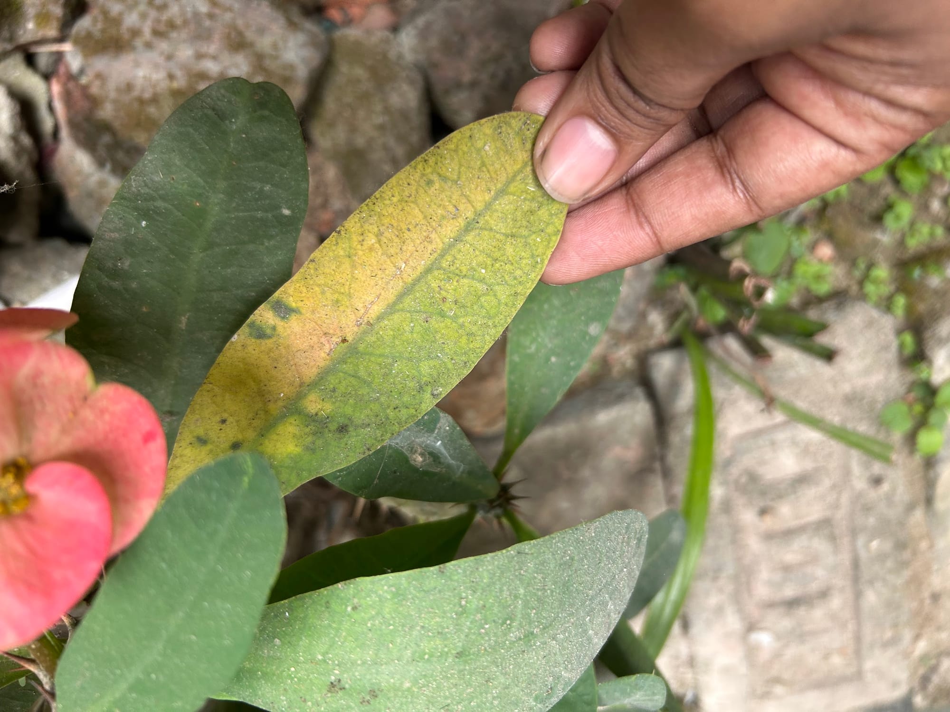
1. width check, the large green leaf seen at <383, 309> vs 81 mm: is it wider
Yes or no?
No.
2. Quick one: depth of the large green leaf seen at <383, 309> in mm?
Approximately 164 mm.
